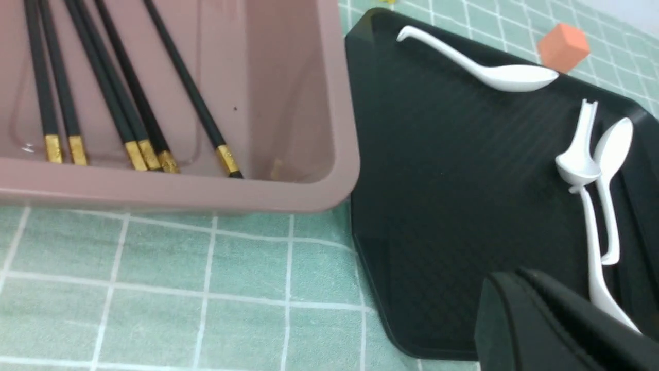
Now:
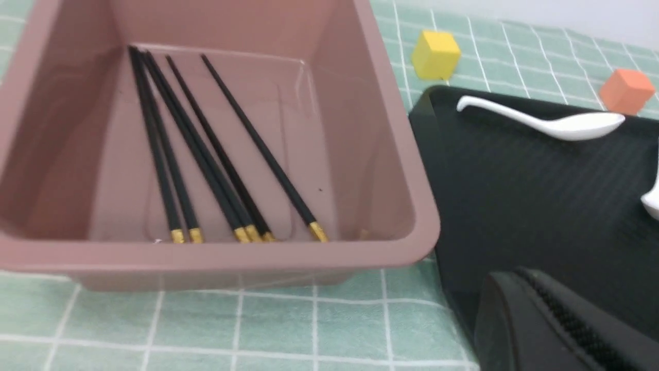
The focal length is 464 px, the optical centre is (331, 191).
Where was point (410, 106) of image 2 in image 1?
[348, 26]
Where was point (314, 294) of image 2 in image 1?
[213, 226]
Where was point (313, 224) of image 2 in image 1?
[221, 148]
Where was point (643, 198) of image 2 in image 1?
[558, 158]
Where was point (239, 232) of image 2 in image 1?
[130, 146]
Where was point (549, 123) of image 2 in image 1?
[485, 70]
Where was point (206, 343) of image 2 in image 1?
[78, 271]
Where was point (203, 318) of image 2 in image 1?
[77, 242]
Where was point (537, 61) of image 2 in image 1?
[486, 0]
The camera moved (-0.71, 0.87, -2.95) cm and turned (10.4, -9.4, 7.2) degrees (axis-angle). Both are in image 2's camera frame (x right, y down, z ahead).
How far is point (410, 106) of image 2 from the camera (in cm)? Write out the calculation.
In image 1: (348, 26)
Lens distortion: small
Corrected for the turn = (348, 26) rotated by (-10.4, 9.4, -7.2) degrees = (408, 109)
Disparity in y = 109 − 106 = 3 px, too small to triangulate
Estimated depth ≈ 44.3 cm
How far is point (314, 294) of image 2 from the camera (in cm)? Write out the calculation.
In image 1: (213, 226)
Lens distortion: small
Corrected for the turn = (213, 226) rotated by (-10.4, 9.4, -7.2) degrees = (300, 321)
Disparity in y = 321 − 294 = 27 px
Pixels from centre = 321 − 191 = 130 px
Depth = (focal length × move down − pixels from centre × move ahead) ÷ disparity = (464 × 0.87 − 130 × (-2.95)) ÷ 27 = (403.68 − (-383.5)) ÷ 27 = 787.18 ÷ 27 = 29.2 cm
